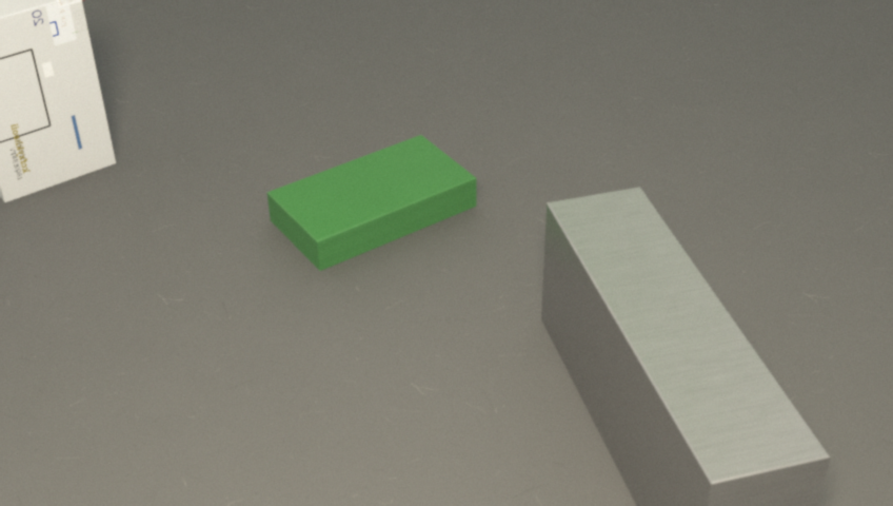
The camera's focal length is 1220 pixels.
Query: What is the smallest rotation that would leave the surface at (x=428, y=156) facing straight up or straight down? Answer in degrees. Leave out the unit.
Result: 0
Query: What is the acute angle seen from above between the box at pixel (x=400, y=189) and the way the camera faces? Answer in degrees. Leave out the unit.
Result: 56
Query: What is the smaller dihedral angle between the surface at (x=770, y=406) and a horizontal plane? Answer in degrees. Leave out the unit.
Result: 0
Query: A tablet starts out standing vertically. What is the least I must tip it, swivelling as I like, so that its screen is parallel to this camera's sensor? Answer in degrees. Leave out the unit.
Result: 38
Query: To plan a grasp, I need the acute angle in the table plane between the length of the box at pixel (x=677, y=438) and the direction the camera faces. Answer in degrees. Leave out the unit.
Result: 15
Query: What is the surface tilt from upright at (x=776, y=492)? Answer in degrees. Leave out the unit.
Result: 0
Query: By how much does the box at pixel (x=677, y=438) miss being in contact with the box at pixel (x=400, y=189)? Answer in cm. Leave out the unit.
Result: 12
